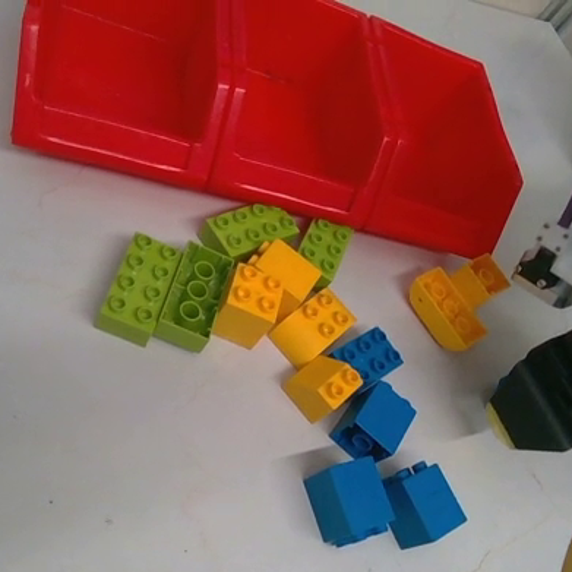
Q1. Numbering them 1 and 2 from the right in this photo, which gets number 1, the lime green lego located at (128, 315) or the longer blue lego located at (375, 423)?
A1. The longer blue lego.

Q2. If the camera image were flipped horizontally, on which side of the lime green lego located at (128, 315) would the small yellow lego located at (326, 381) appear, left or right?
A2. Left.

